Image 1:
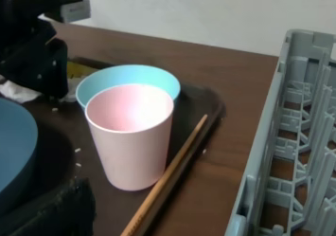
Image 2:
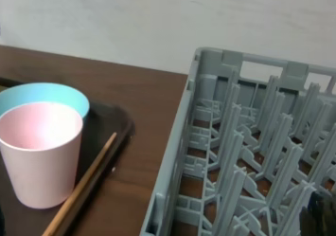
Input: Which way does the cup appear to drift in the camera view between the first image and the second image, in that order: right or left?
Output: left
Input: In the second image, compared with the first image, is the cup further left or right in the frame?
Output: left
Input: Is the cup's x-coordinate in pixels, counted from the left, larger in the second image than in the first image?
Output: no
